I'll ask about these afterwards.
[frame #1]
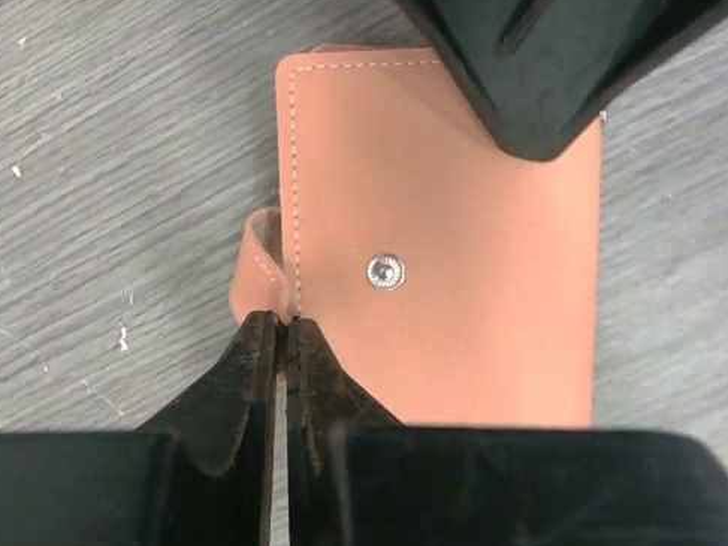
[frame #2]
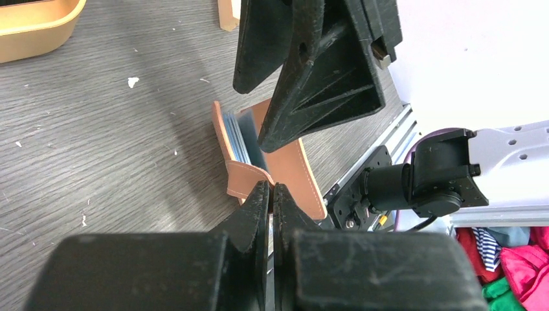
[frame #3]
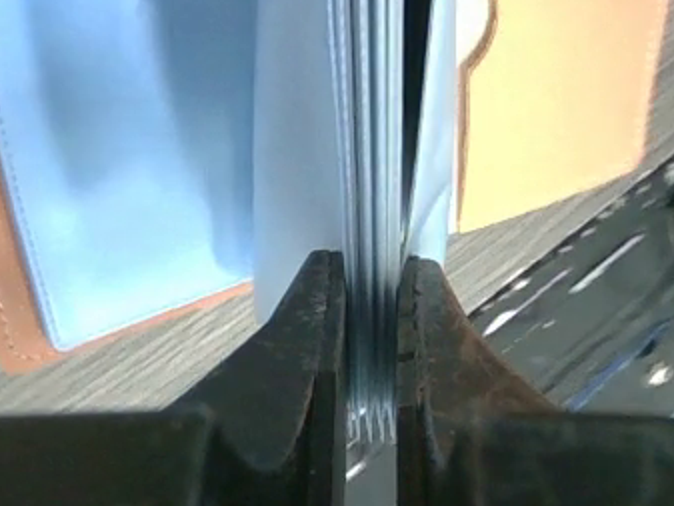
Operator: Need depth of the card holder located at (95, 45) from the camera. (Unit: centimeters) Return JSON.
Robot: {"answer_cm": 13.5}
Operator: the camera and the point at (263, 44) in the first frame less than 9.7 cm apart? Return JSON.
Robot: {"answer": false}
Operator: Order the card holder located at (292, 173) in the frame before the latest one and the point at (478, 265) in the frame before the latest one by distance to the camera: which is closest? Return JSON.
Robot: {"answer": "card holder located at (292, 173) in the frame before the latest one"}
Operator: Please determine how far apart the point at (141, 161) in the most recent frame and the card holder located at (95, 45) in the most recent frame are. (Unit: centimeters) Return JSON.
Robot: {"answer_cm": 2.1}
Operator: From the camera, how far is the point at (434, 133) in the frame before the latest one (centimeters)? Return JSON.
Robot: {"answer_cm": 35.9}
